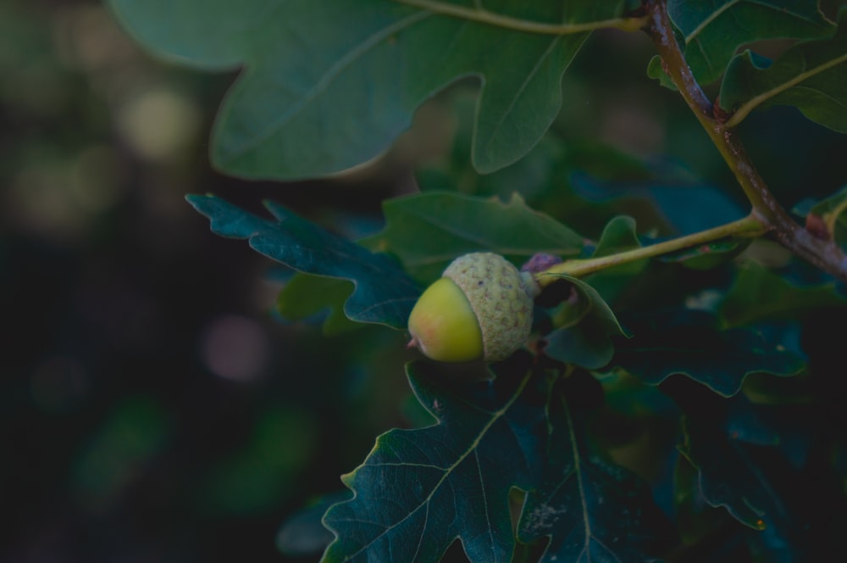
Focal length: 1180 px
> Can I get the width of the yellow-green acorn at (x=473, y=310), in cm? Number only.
1.9
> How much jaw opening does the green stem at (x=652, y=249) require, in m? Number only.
0.002
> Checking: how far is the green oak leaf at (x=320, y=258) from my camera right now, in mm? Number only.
209
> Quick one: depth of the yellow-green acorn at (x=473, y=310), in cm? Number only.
20.3
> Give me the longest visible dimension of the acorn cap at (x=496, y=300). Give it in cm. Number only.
1.8
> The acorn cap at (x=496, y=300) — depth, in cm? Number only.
20.3
